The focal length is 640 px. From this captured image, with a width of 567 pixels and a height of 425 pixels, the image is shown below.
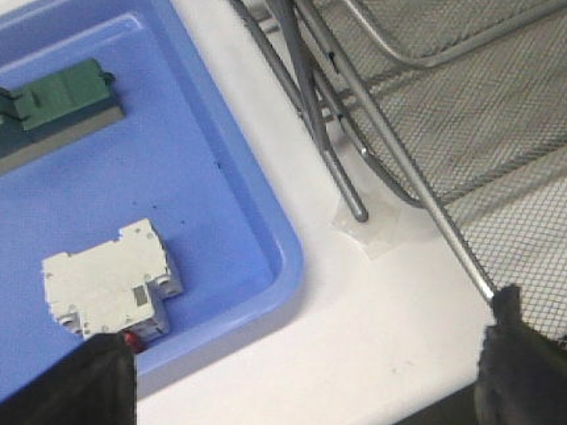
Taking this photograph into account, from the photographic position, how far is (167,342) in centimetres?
38.9

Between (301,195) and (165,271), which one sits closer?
(165,271)

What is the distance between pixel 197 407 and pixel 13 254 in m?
0.178

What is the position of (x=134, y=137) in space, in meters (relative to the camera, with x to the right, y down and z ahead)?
(-0.113, -0.057, 0.499)

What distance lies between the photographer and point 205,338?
38.6cm

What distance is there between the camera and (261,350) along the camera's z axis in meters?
0.409

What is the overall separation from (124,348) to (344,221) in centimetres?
35.0

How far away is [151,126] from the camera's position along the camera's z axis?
501mm

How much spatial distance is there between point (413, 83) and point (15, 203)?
306mm

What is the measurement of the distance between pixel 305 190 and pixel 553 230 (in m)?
0.168

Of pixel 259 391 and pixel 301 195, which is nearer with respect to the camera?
pixel 259 391

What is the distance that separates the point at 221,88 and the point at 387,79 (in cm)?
13.3

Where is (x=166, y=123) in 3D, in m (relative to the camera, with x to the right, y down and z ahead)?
(-0.090, -0.069, 0.502)

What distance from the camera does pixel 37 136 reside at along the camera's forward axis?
0.484 metres

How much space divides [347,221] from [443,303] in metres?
0.086

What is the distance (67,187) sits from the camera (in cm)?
48.6

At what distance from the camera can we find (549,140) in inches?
17.15

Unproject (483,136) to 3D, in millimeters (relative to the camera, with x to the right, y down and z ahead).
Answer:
(139, -53, 446)

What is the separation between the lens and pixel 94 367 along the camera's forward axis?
9.3 centimetres

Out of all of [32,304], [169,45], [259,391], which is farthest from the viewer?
[169,45]

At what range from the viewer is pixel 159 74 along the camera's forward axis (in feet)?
1.724

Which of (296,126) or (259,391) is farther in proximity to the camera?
(296,126)

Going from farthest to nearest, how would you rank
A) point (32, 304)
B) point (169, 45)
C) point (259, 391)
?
point (169, 45) → point (32, 304) → point (259, 391)
